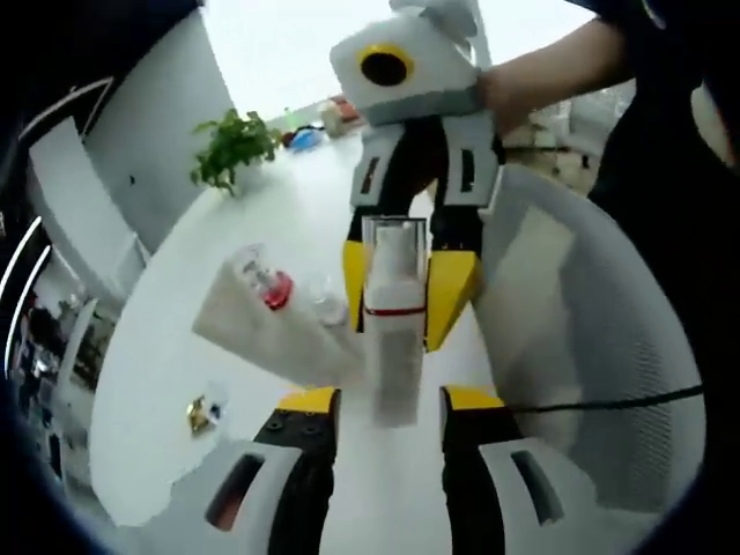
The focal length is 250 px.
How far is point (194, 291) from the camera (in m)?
0.484
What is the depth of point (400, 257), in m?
0.109
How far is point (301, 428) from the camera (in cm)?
6.8
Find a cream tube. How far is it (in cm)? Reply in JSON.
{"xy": [394, 242], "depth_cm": 10.9}
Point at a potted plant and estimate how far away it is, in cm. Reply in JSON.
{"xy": [239, 141], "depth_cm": 67.7}
